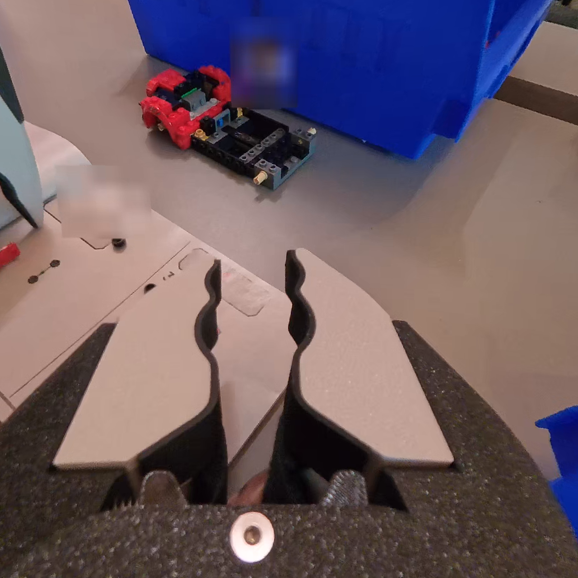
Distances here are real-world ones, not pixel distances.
1. Distance, the point at [398, 428] to the point at [88, 431]?
5.8 centimetres
2. If I drew a straight line from the point at [89, 408] to the point at [544, 408], how long would it be?
19.1 centimetres
3. which is deeper the point at [544, 408] or the point at [398, 428]
the point at [544, 408]
4. depth from camera for the point at [155, 302]
9.7 centimetres
5. In terms of distance from the camera, does the point at [88, 431] exceed the point at [226, 439]?
no
6. Let me check the distance from the point at [154, 503] to the point at [155, 302].
5.4 centimetres
7. depth of the point at [89, 408]
6.9 centimetres
8. At what distance from the camera does the point at [154, 503] appear?
5.5 centimetres
